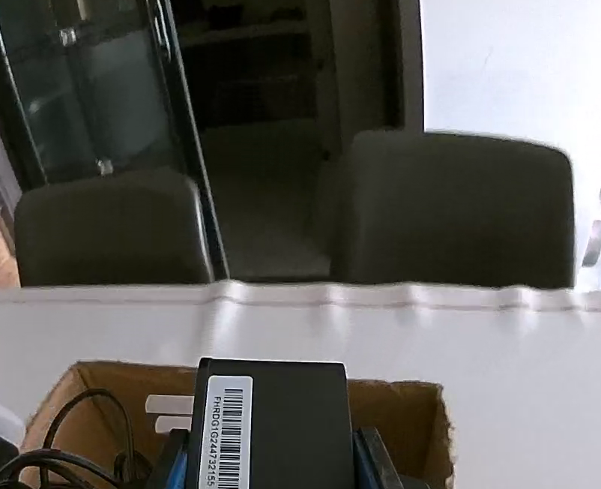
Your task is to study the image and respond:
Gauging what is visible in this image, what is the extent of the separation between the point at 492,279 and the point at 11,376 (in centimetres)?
69.2

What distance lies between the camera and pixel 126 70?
1.380 metres

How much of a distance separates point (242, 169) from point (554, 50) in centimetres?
196.6

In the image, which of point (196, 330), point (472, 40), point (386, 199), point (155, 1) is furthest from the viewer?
point (155, 1)

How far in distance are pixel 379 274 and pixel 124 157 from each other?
119.2 cm

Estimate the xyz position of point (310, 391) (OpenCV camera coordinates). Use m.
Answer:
(0.003, 0.038, 0.117)

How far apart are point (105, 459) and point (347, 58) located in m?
1.386

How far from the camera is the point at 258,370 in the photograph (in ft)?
0.396

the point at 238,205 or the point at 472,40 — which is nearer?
the point at 472,40

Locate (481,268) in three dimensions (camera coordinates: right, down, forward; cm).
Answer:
(27.8, 3.0, 67.2)

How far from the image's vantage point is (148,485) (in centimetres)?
8.6

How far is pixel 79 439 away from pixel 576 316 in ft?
1.723

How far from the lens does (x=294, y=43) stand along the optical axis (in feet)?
9.752

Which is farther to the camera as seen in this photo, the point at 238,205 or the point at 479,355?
the point at 238,205

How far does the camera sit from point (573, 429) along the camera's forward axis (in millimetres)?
351

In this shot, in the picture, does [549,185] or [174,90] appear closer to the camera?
[549,185]

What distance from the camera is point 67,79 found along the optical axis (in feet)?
4.622

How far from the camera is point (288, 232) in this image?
209.0cm

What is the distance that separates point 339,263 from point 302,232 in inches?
52.14

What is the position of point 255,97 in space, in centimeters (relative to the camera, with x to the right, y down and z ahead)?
(-30.3, -105.5, 318.4)

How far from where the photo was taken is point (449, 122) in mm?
1258

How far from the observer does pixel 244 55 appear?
3.041 metres

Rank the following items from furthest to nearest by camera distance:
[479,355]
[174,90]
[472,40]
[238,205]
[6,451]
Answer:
[238,205]
[174,90]
[472,40]
[479,355]
[6,451]
